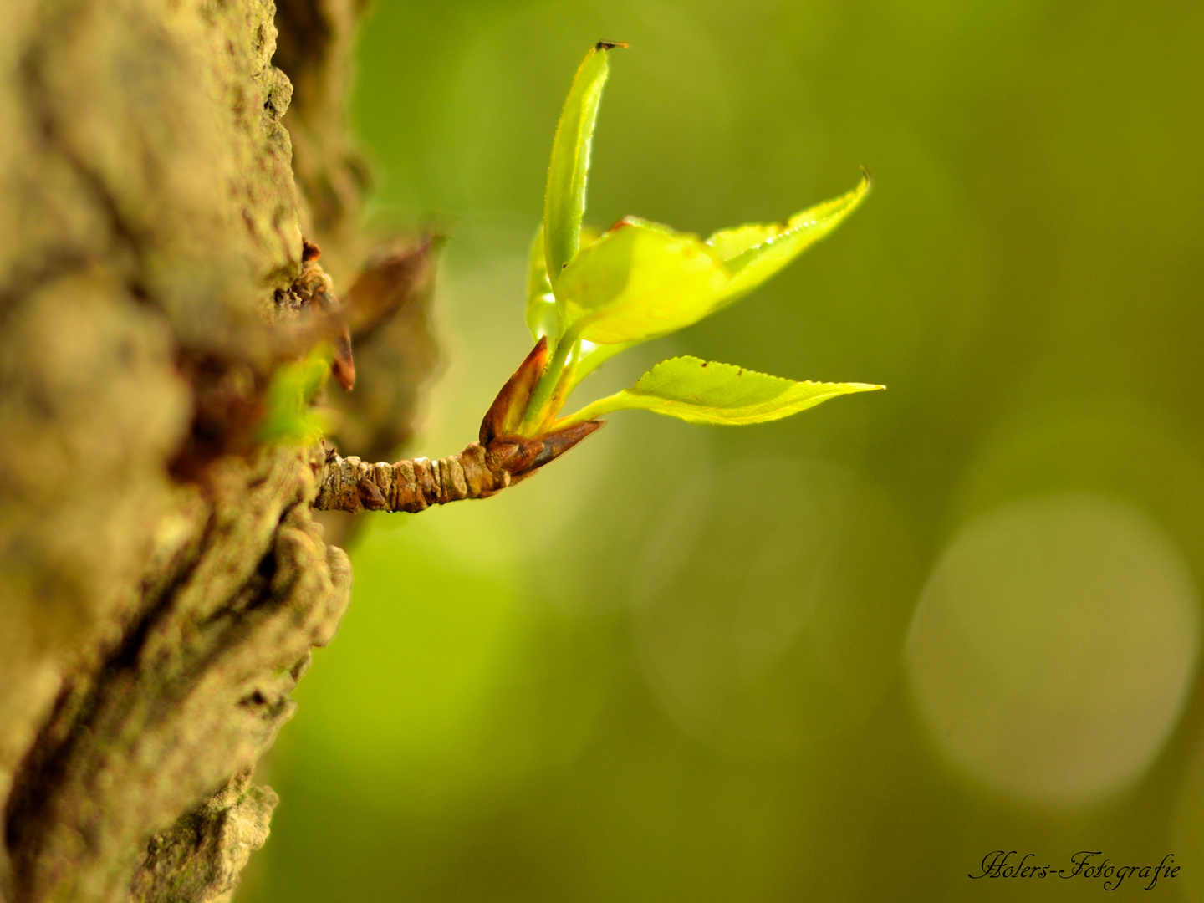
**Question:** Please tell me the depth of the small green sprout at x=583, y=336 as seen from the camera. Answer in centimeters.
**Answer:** 7 centimeters

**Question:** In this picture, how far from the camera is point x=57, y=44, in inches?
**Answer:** 2 inches

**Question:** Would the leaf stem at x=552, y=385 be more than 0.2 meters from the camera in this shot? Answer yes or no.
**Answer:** no

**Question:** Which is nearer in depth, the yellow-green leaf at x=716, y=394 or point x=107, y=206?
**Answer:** point x=107, y=206

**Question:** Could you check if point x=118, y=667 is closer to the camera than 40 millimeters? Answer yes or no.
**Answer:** no

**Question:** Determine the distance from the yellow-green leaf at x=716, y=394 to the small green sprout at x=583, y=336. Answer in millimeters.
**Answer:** 12 millimeters

